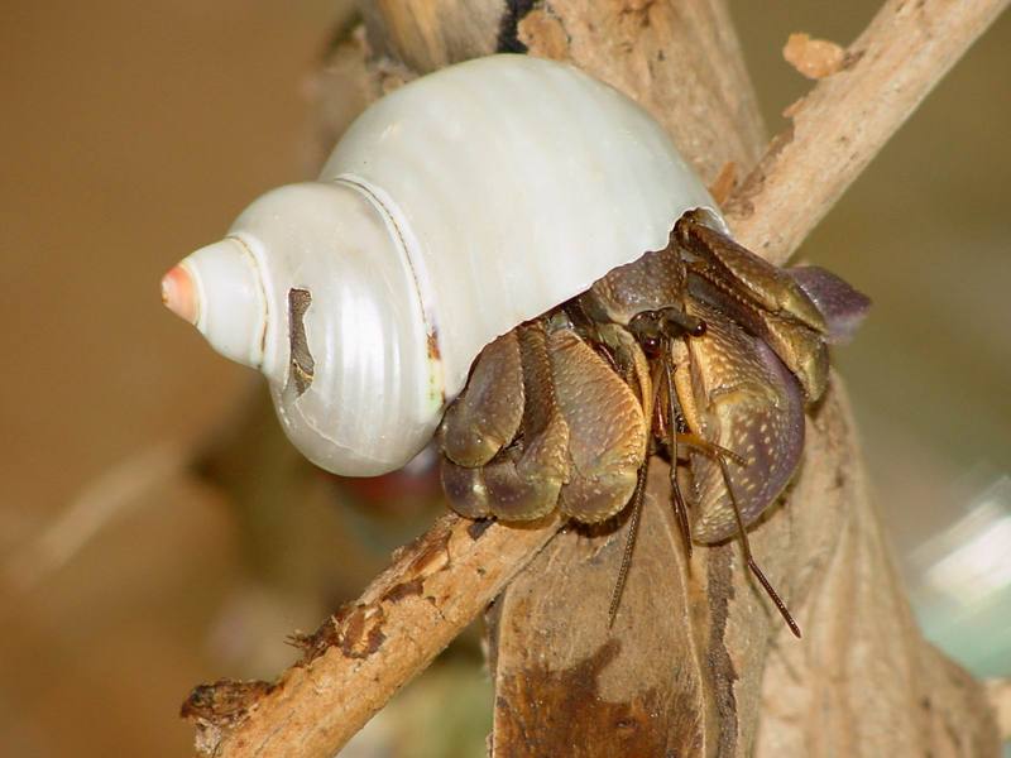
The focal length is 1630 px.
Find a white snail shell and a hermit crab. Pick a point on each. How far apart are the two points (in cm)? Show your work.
White snail shell: pixel (432, 245), depth ≈ 12.6 cm
Hermit crab: pixel (521, 308), depth ≈ 12.8 cm
Offset in the image plane ≈ 0.8 cm
Depth offset = 12.8 − 12.6 = 0.2 cm
Straight-line distance = √(offset in the image plane² + depth offset²) = √(0.8² + 0.2²) = 0.8 cm
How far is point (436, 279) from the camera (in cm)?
12.6
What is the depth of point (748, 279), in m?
0.13
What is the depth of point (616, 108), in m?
0.13
